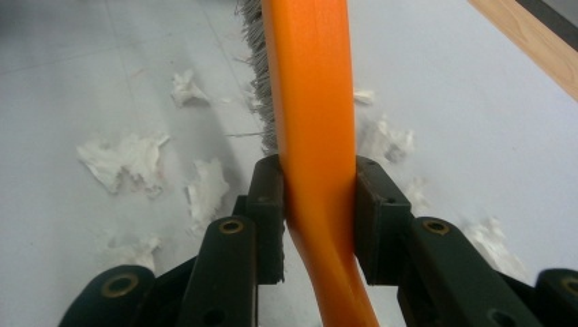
Prompt: Compare the depth of pixel (481, 224) and pixel (278, 271). Which is farther?
Response: pixel (481, 224)

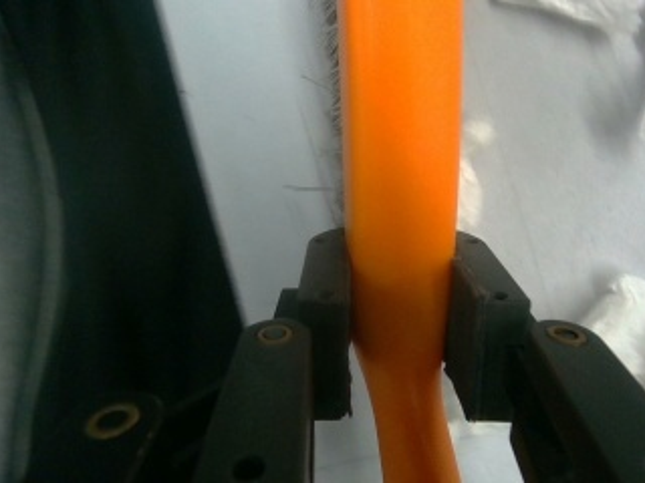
Prompt: Compare the depth of pixel (436, 59) and pixel (484, 162). Which is farther?
Response: pixel (484, 162)

